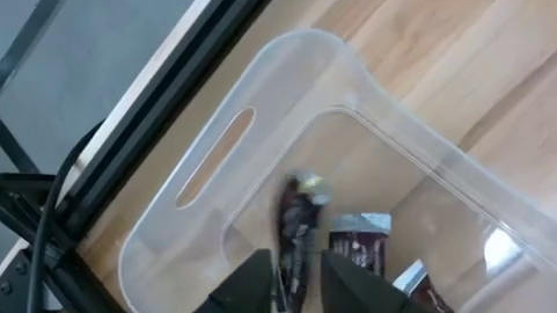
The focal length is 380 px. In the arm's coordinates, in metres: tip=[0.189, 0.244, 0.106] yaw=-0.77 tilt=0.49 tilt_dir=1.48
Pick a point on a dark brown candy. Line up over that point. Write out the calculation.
Dark brown candy: pixel (293, 239)
Going straight down, the gripper lands at: (339, 241)
Offset right in the image ≈ -0.022 m
Offset up in the image ≈ 0.001 m
Image right, in the arm's axes = (cos(yaw), sin(yaw)) = (cos(-0.77), sin(-0.77)) = (0.718, -0.696)
Image up, in the arm's axes = (-sin(yaw), cos(yaw)) = (0.696, 0.718)
Move = offset right * image right + offset up * image up = -0.022 * (0.718, -0.696) + 0.001 * (0.696, 0.718) = (-0.015, 0.016) m
Goal = tip + move = (0.189, 0.244) + (-0.015, 0.016) = (0.174, 0.260) m
Length of the move = sqrt((-0.015)^2 + 0.016^2) = 0.022 m
Lined up to begin with (within 0.02 m)? 0.022 >= 0.02, so no
